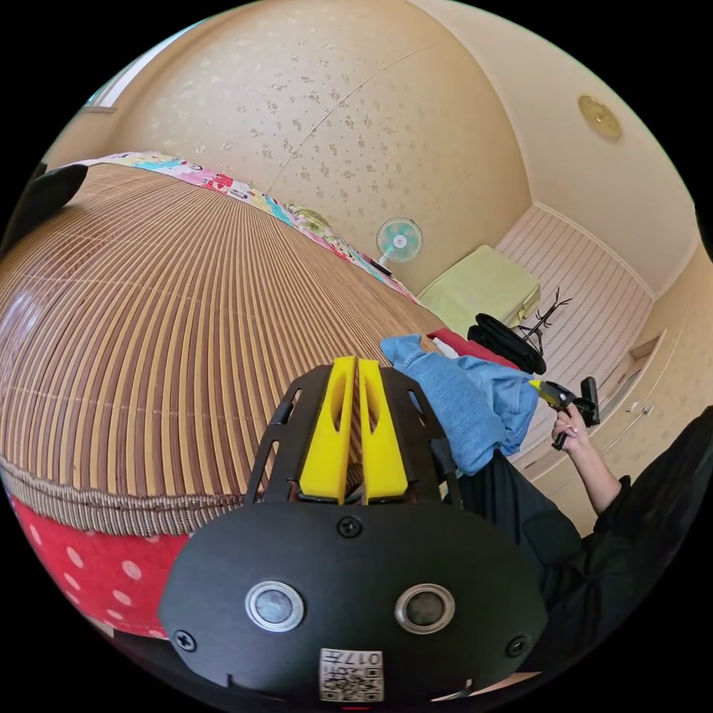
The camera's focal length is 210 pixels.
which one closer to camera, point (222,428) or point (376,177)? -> point (222,428)
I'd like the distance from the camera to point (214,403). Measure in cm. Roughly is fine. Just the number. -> 10
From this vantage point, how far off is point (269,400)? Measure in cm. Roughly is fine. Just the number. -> 12
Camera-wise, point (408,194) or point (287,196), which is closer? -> point (287,196)
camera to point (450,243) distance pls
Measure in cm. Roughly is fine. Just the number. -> 173
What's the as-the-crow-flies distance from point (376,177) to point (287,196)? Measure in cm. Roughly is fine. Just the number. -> 63
